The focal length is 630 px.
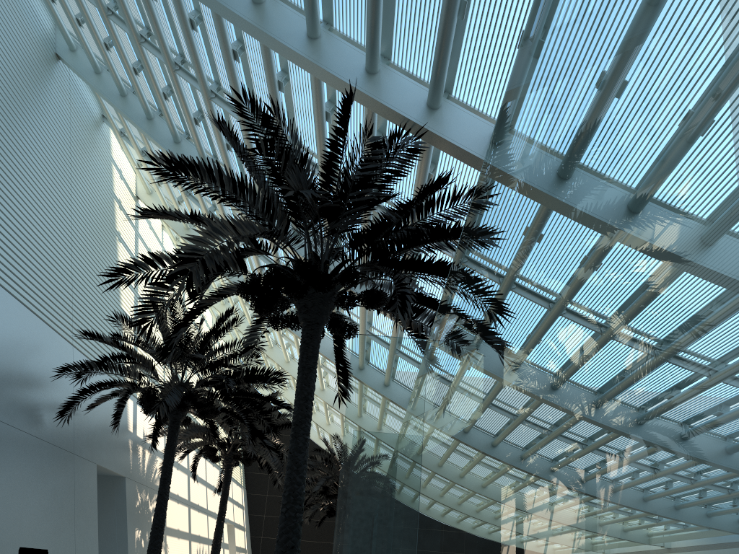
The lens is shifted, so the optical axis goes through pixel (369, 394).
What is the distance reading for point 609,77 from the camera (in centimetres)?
107

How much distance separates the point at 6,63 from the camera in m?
12.9

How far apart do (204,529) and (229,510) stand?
5.87 metres

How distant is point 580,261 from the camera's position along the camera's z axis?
114 centimetres

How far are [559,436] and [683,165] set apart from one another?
541 mm

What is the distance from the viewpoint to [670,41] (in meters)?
0.84

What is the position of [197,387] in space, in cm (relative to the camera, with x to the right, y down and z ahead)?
(-365, -15, 1336)

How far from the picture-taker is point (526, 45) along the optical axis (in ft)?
5.82

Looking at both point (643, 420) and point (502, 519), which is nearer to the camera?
point (643, 420)

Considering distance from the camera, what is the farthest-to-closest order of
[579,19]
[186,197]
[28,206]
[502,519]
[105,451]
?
[186,197], [105,451], [28,206], [502,519], [579,19]

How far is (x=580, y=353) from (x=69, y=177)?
56.5 ft

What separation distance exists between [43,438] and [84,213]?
6858 mm

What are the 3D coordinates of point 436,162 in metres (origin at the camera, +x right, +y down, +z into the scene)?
(1.03, -3.54, 9.63)

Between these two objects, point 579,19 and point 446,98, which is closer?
point 579,19

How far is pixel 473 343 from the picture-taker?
7.51ft

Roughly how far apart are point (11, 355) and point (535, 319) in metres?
12.2

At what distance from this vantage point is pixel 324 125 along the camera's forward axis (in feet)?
32.9

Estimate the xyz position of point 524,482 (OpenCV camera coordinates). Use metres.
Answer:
(0.35, 0.20, 1.41)

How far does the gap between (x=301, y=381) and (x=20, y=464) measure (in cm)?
676

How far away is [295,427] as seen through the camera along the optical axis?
293 inches

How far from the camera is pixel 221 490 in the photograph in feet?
61.4

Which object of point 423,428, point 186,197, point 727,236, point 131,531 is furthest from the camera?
point 186,197

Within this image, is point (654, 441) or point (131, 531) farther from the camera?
point (131, 531)
